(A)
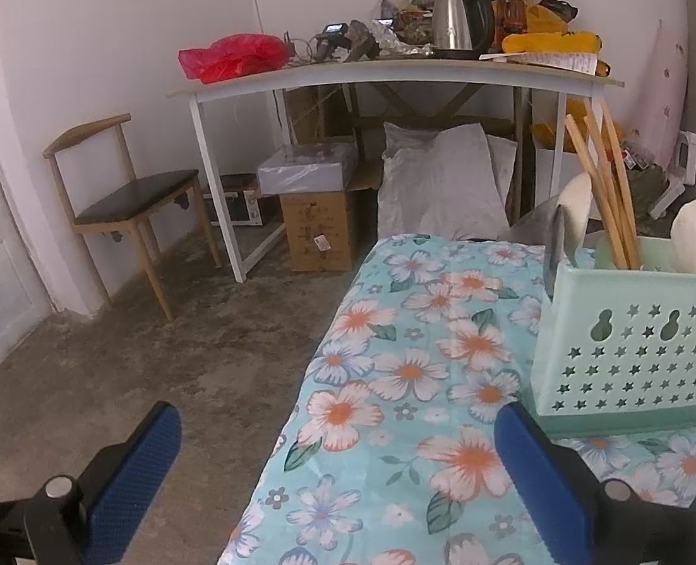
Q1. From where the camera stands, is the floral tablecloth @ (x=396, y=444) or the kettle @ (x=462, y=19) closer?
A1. The floral tablecloth.

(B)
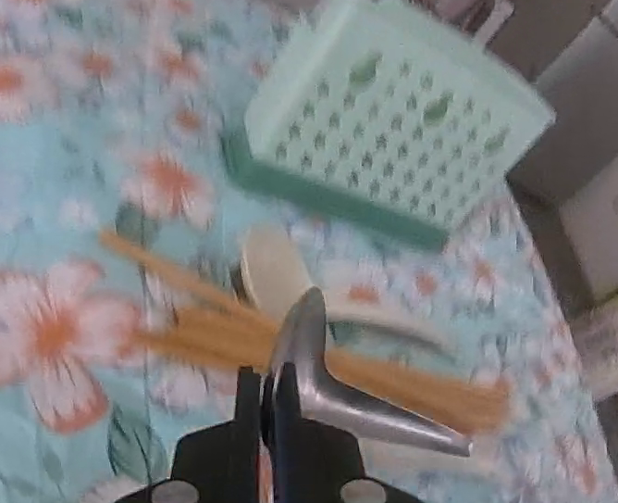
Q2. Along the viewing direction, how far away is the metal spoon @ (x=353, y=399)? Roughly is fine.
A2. Approximately 11 cm.

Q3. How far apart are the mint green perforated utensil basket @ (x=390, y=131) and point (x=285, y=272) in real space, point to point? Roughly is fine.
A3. Approximately 12 cm.

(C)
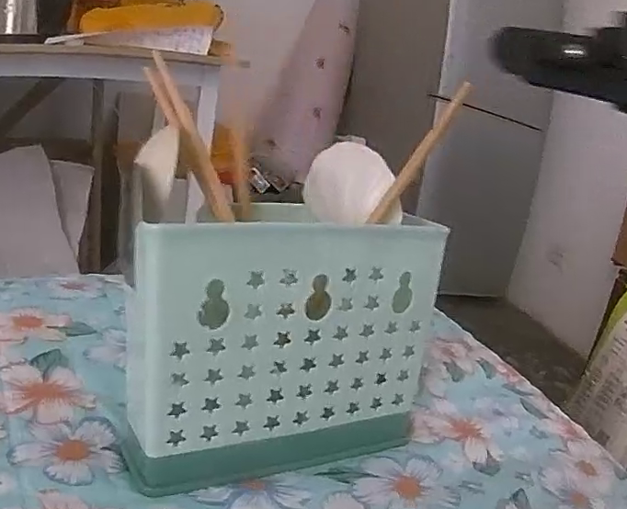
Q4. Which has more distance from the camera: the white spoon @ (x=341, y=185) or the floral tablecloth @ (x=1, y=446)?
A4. The white spoon.

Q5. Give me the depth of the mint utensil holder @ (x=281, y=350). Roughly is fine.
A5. Approximately 28 cm.

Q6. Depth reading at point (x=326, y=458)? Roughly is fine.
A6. Approximately 31 cm.

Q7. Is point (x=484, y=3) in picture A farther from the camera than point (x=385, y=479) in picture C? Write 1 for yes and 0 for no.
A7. 1

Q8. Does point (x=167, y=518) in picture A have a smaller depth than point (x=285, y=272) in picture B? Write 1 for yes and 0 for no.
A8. 0

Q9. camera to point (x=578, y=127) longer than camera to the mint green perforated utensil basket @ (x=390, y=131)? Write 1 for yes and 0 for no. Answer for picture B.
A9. 1

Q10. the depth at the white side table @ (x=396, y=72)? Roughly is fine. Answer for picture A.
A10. Approximately 79 cm.

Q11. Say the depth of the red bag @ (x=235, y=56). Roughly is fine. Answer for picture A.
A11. Approximately 91 cm.

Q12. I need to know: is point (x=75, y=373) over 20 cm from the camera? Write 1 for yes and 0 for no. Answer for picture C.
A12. 1

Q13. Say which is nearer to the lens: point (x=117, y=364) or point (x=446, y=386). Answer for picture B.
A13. Point (x=117, y=364).

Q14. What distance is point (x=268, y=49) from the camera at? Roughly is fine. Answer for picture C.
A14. Approximately 219 cm.

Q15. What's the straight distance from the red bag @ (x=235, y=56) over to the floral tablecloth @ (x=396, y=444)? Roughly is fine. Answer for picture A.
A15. Approximately 104 cm.

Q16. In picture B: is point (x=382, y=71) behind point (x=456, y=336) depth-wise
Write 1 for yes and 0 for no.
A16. 0

